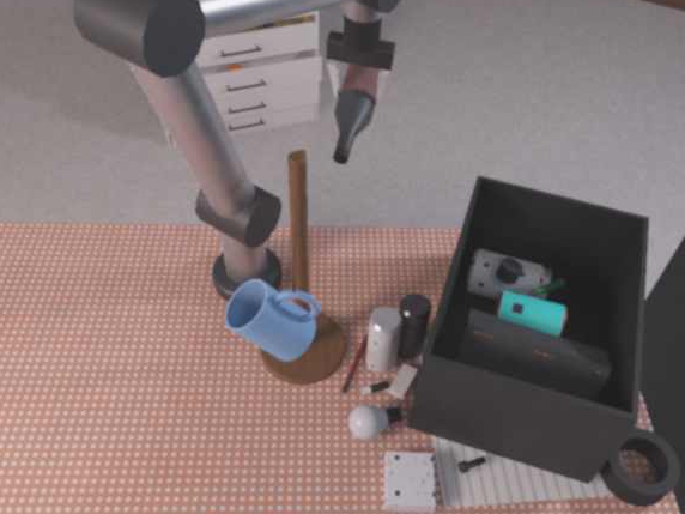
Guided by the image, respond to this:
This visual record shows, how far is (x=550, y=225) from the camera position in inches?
48.34

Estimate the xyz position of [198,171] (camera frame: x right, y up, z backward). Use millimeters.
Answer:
(-213, 125, -1009)

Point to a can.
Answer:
(532, 313)

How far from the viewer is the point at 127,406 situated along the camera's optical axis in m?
1.143

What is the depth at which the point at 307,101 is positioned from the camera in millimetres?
2870

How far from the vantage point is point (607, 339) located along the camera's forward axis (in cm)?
117.7

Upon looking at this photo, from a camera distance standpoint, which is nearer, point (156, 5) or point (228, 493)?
point (156, 5)

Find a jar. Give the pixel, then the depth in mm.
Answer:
(492, 285), 1248 mm

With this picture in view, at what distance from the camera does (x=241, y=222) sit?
43.88 inches

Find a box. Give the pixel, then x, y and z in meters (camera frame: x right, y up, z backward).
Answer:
(410, 482), at (0.104, -0.345, -1.041)

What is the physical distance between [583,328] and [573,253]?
143 mm

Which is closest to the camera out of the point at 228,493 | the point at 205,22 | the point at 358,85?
the point at 205,22

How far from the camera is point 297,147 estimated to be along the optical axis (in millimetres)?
2918

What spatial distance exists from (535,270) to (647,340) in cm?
57.3

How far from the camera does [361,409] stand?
1091 mm

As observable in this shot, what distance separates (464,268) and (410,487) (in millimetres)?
473

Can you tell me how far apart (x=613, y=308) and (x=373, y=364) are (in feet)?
1.441

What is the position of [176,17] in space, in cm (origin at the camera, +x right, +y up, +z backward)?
(-18.5, 26.7, -76.3)

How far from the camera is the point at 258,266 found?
1.248m

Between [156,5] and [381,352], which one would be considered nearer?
[156,5]
